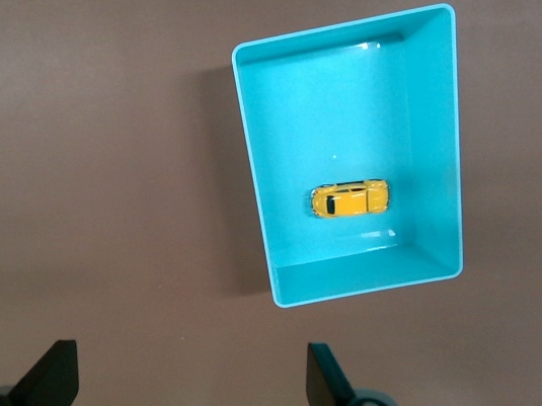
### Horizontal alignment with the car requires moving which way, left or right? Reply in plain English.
Going by the photo, right.

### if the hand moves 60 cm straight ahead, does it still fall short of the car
No

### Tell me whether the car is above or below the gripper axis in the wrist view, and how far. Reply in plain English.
Roughly 3.0 cm up.

